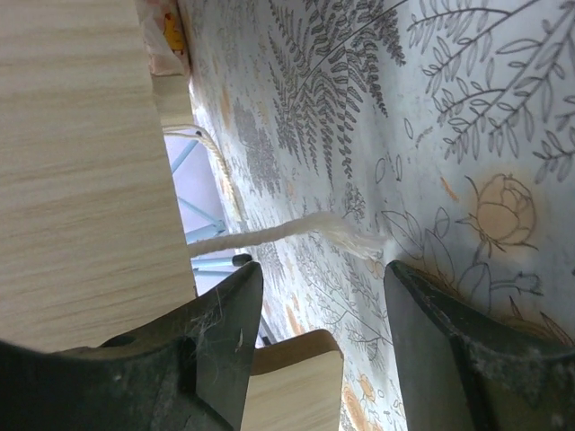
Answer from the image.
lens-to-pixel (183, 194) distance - 32 in
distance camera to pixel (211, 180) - 33 in
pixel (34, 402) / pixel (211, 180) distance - 32 in
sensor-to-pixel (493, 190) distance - 3 in
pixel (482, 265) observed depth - 4 in
